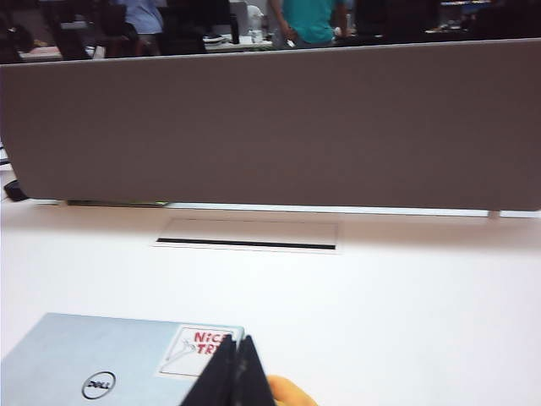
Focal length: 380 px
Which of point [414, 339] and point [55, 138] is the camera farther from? point [55, 138]
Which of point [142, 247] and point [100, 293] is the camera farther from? point [142, 247]
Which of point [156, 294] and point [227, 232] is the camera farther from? point [227, 232]
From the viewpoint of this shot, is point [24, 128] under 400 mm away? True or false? false
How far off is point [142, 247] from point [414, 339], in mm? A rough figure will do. 534
